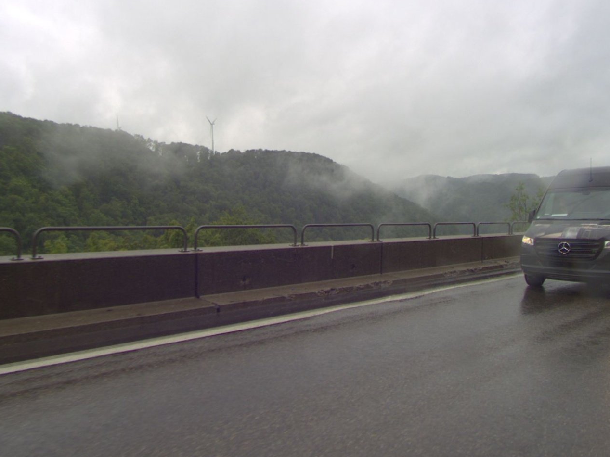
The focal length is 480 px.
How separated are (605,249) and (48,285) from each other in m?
9.50

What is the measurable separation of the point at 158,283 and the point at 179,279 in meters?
0.37

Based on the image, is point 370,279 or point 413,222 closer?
point 370,279

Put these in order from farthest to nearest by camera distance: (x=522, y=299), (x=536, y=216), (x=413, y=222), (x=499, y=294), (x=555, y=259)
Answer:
(x=413, y=222) → (x=536, y=216) → (x=555, y=259) → (x=499, y=294) → (x=522, y=299)

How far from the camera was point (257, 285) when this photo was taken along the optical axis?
852cm

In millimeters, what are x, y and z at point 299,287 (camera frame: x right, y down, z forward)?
(-110, 1041, 8805)

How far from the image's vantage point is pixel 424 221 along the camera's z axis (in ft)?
41.8

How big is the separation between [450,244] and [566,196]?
294cm

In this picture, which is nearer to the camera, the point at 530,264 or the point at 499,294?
the point at 499,294

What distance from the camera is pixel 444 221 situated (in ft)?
43.9

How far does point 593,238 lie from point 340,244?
4656 millimetres

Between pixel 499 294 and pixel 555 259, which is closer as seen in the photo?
pixel 499 294

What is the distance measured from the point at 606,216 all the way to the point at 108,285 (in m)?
9.31

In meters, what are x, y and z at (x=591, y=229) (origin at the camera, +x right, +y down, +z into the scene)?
(5.37, 0.00, 9.56)

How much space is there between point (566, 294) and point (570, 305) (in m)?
1.57

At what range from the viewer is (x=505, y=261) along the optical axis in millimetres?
14352

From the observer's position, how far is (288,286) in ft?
29.3

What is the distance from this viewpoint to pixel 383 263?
11186 millimetres

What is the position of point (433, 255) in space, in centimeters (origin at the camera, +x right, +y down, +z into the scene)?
(327, 65, 1270)

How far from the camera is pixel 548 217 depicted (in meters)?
10.6

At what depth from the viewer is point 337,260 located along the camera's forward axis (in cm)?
1000

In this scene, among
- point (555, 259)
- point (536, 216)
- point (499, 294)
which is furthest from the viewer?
point (536, 216)

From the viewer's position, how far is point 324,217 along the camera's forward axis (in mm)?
9882
